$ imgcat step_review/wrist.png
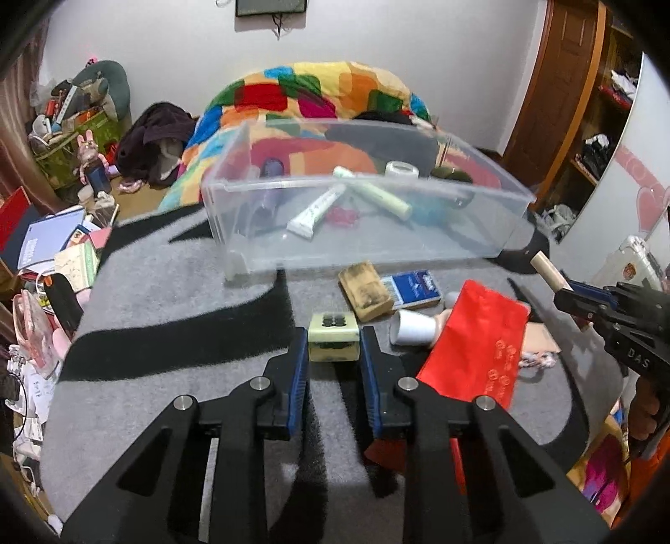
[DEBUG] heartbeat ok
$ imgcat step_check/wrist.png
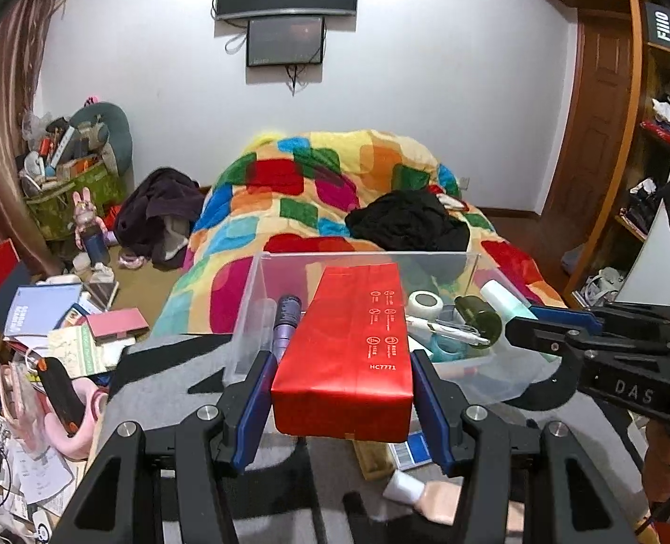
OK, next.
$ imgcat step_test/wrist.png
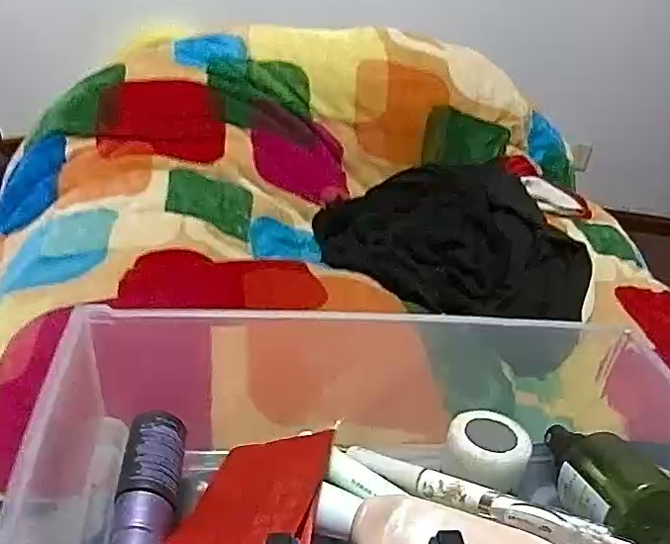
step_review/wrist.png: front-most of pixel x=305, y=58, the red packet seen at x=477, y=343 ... red packet seen at x=477, y=343
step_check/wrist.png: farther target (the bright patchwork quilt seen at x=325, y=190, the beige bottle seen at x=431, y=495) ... bright patchwork quilt
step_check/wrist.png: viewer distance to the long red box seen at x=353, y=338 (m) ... 0.121
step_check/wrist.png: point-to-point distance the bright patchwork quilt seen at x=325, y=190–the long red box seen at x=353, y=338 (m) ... 0.698
